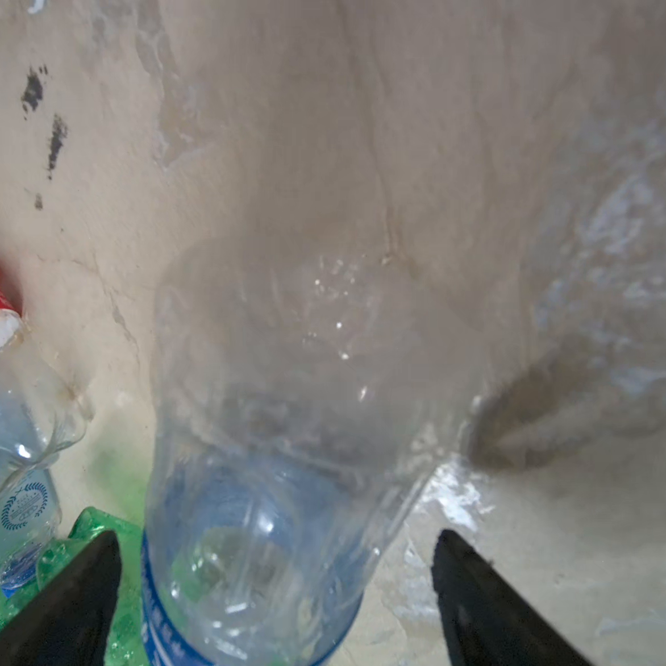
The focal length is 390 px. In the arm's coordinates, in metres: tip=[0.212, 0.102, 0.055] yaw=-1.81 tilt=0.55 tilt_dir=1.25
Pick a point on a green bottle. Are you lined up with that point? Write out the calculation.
Green bottle: pixel (126, 657)
Going straight down, the gripper lands at: (340, 451)
Gap right in the image ≈ -0.067 m
Gap up in the image ≈ -0.093 m
Image right, in the arm's axes = (cos(yaw), sin(yaw)) = (cos(-1.81), sin(-1.81)) = (-0.237, -0.972)
Image up, in the arm's axes = (-sin(yaw), cos(yaw)) = (0.972, -0.237)
Move = gap right × image right + gap up × image up = -0.067 × (-0.237, -0.972) + (-0.093) × (0.972, -0.237) = (-0.075, 0.087) m
New position = tip + move = (0.212, 0.102) + (-0.075, 0.087) = (0.137, 0.189) m
Distance to move = √((-0.075)² + 0.087²) = 0.115 m
Lined up (within 0.02 m)? 0.115 ≥ 0.02, so no
